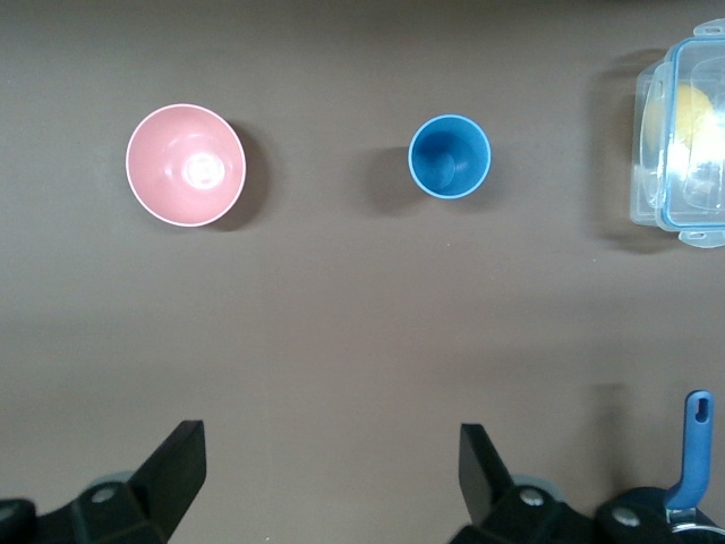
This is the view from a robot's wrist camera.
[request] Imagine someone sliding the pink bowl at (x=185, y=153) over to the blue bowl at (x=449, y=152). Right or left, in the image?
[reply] Right
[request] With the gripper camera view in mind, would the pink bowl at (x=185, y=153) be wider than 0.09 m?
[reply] Yes
